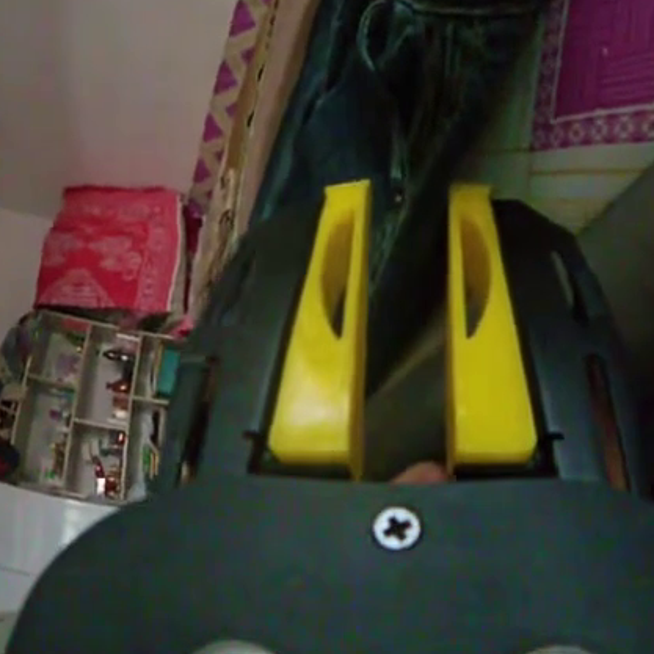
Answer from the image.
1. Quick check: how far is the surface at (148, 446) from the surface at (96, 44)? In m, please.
2.74
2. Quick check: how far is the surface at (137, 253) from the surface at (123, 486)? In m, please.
1.68
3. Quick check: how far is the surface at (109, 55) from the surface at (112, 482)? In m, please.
2.85
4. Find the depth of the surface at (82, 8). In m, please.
2.02
